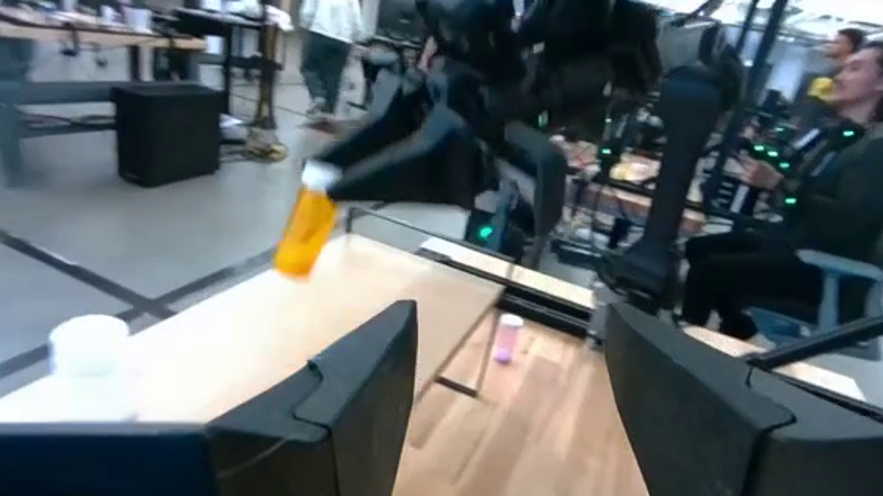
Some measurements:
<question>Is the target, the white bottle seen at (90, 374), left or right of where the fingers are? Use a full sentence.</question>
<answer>For alignment with the white bottle seen at (90, 374), the direction of travel is left.</answer>
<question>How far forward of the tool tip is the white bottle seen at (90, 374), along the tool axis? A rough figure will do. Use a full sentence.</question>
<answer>Projected onto the approach axis, the distance from the fingertips to the white bottle seen at (90, 374) comes to 12 cm.</answer>
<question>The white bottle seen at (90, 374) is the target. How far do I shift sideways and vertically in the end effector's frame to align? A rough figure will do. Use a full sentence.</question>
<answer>To line the gripper up with the white bottle seen at (90, 374) in its own frame, it should move 21 cm left and 10 cm down.</answer>
